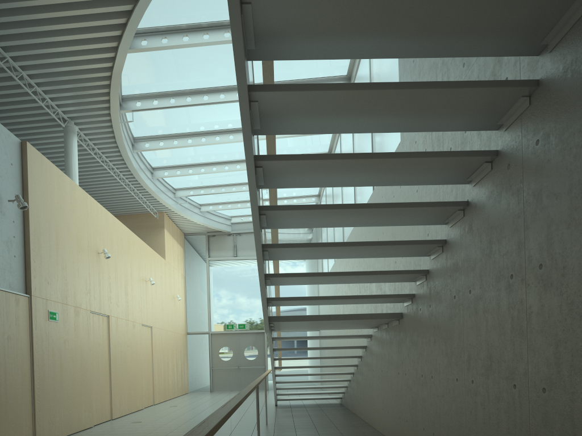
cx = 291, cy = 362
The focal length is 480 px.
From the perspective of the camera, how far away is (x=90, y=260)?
8.50 m

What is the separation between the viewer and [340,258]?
14.4 ft

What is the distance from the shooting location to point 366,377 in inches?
312

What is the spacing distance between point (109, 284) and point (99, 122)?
2861mm

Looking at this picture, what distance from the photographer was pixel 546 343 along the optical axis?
2.52 meters

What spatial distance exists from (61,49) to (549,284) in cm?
693

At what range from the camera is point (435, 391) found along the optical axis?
436 cm

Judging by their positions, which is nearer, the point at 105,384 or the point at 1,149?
the point at 1,149

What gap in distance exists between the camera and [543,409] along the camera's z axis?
2.57 meters

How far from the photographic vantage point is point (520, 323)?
2.78m

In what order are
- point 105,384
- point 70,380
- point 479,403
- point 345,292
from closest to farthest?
point 479,403
point 70,380
point 105,384
point 345,292

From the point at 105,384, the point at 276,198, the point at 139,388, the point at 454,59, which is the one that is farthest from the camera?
the point at 139,388

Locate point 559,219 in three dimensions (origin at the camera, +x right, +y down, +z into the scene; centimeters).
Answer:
(132, -70, 237)

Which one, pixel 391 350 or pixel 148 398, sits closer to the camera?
pixel 391 350

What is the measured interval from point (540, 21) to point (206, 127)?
29.5ft

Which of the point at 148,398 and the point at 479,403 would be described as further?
the point at 148,398

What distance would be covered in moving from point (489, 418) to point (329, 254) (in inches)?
76.3

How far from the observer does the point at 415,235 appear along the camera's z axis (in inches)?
191

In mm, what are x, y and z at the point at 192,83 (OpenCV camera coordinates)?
(-1714, -4849, 8394)

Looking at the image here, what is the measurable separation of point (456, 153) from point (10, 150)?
5.79 m

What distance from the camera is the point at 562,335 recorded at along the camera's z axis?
237 centimetres

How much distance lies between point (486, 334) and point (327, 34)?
2.02 meters

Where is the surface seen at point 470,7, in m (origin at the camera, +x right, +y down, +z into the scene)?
(0.80, -1.58, 2.15)
